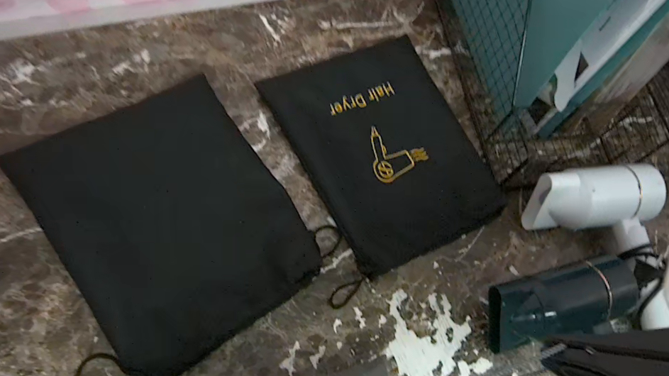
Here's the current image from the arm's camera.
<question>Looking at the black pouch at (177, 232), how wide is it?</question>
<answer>My estimate is 0.198 m.</answer>
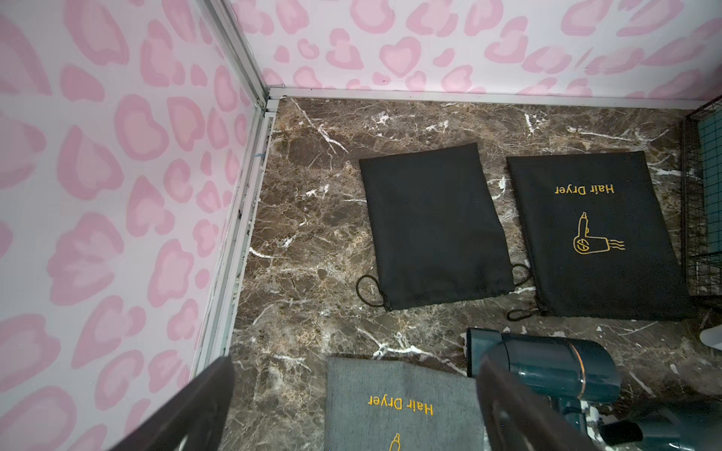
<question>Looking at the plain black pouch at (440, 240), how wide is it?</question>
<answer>My estimate is 0.201 m.</answer>
